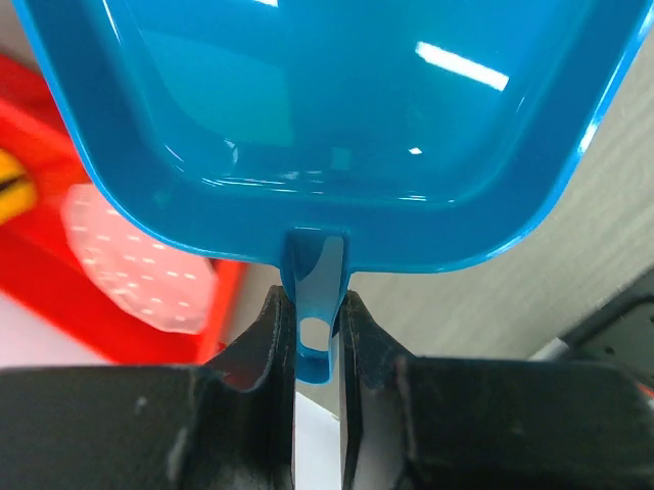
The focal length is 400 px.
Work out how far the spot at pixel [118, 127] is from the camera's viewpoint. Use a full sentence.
Looking through the camera, the spot at pixel [118, 127] is about 10.5 cm away.
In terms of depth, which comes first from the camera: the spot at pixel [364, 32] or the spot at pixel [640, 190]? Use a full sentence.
Of the spot at pixel [640, 190] and the spot at pixel [364, 32], the one nearer the lens is the spot at pixel [364, 32].
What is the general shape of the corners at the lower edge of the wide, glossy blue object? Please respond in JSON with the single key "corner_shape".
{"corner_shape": "rounded"}
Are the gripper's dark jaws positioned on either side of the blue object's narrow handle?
Yes, they are.
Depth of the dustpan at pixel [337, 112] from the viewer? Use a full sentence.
The depth of the dustpan at pixel [337, 112] is 11.4 cm.
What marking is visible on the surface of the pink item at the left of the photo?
Small white spots
